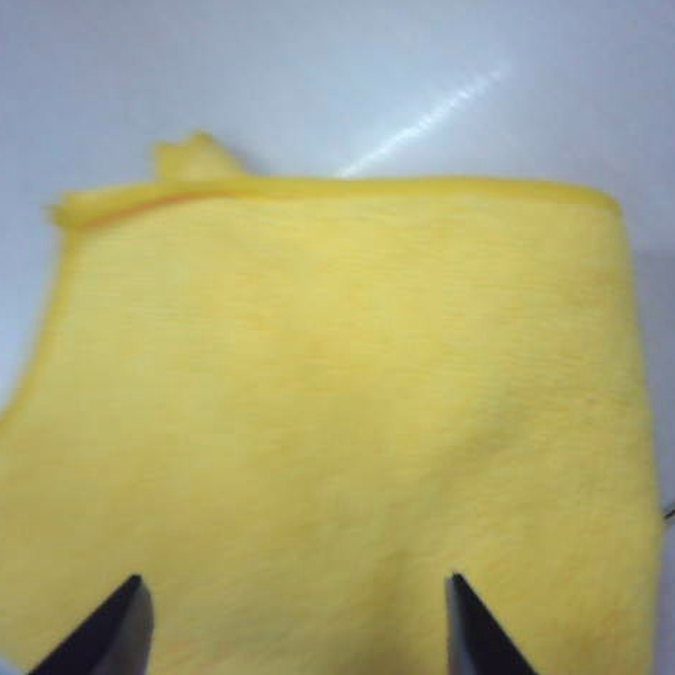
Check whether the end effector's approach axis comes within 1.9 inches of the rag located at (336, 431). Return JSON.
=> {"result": true}
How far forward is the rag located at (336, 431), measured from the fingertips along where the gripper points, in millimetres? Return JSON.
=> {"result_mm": 62}
